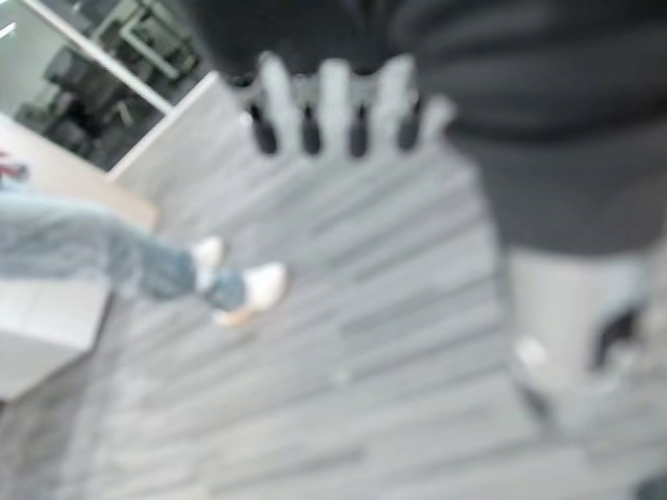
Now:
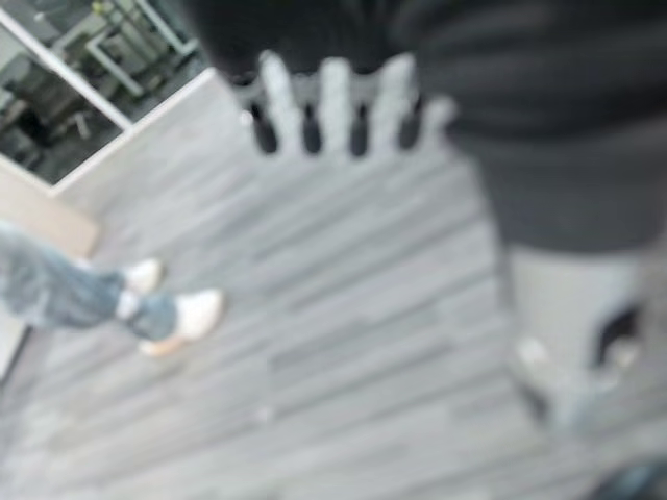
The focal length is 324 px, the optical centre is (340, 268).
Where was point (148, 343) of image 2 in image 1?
[222, 313]
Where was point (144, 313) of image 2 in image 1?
[219, 285]
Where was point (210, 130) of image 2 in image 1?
hidden
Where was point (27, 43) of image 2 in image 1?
[69, 35]
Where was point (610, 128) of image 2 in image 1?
on the gripper
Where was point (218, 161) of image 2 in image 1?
hidden
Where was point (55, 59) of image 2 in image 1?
[96, 49]
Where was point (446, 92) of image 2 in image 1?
on the gripper
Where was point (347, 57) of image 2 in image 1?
on the gripper
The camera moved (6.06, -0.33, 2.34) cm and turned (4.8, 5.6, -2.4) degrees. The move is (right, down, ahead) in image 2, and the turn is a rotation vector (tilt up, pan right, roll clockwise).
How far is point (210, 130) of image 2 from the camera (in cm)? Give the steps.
Match in image 1: hidden, so can't triangulate
Depth ≈ 129.6 cm
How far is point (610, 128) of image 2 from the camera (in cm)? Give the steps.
Match in image 1: it moves with the camera, so can't triangulate
Depth ≈ 6.7 cm
